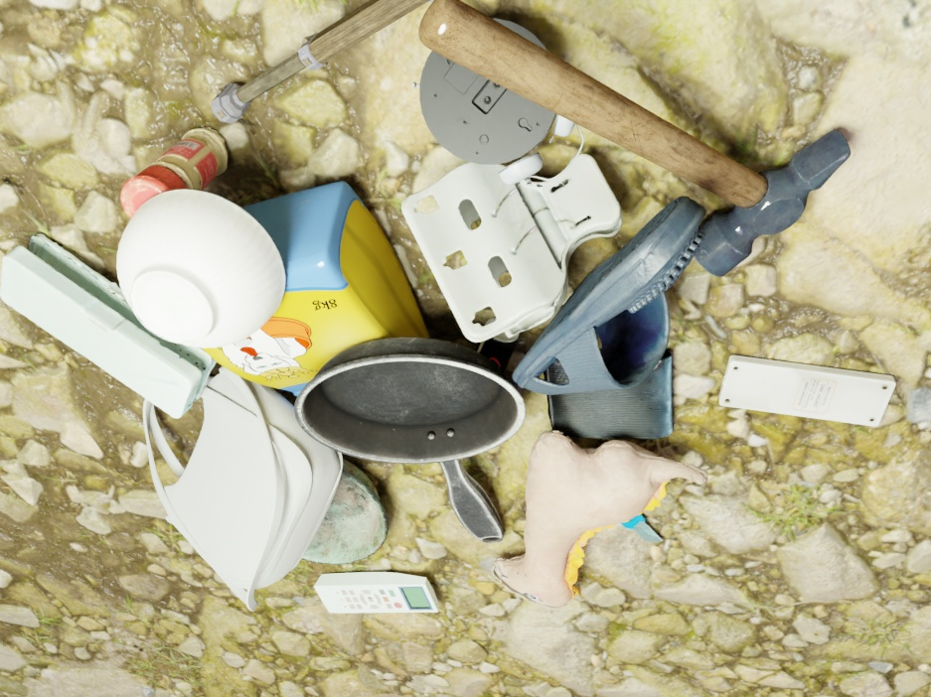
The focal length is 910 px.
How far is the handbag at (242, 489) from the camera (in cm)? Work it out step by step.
Edges: (145, 403), (301, 559)
Real size across the line of sight ≈ 20.9 cm
Apparent size = √((301 − 145)² + (559 − 403)²) = 221 px
Depth = focal length × real size ÷ apparent size = 910 × 20.9 ÷ 221 = 86.1 cm
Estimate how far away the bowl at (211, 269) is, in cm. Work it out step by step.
Edges: (116, 269), (284, 269)
Real size across the line of sight ≈ 11.7 cm
Apparent size = 284 − 116 = 168 px
Depth = focal length × real size ÷ apparent size = 910 × 11.7 ÷ 168 = 63.4 cm
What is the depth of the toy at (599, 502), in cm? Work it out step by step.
Edges: (618, 440), (562, 606)
Real size across the line of sight ≈ 16.8 cm
Apparent size = √((618 − 562)² + (606 − 440)²) = 175 px
Depth = focal length × real size ÷ apparent size = 910 × 16.8 ÷ 175 = 87.4 cm
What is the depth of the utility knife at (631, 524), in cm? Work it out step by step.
Edges: (572, 425), (652, 543)
Real size across the line of sight ≈ 13.9 cm
Apparent size = √((652 − 572)² + (543 − 425)²) = 143 px
Depth = focal length × real size ÷ apparent size = 910 × 13.9 ÷ 143 = 88.5 cm
